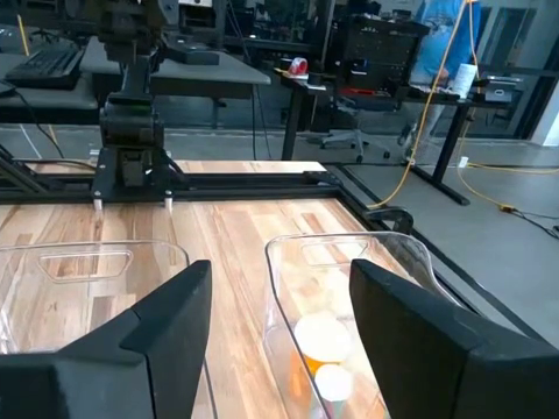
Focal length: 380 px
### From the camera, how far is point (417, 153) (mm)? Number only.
3643

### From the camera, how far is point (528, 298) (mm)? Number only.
2022

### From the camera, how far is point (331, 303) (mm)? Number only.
452

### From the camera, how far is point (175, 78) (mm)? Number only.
909

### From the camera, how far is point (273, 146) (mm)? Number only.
3358

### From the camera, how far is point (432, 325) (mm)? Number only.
69

